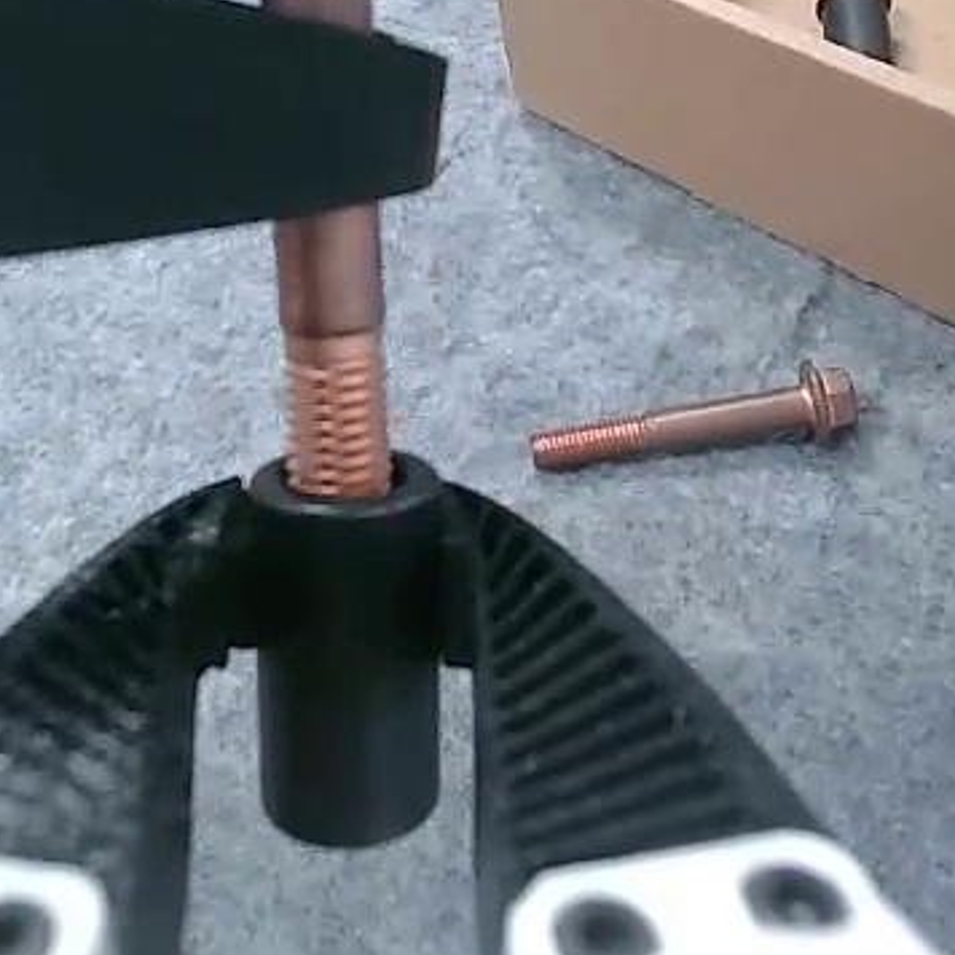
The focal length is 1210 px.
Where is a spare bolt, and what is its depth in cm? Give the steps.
Location: (698, 419)
Edges: (537, 432), (857, 397)
Size in pixels = sqrt((857 - 537)**2 + (432 - 397)**2) = 322 px
Actual size ~ 7.0 cm
Distance from the camera = focal length * actual size / size in pixels = 1210 * 7.0 / 322 = 26.3 cm
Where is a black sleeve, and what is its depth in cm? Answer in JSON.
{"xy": [344, 701], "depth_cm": 12.3}
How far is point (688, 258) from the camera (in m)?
0.306
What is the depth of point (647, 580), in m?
0.259
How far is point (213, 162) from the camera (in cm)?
10.0
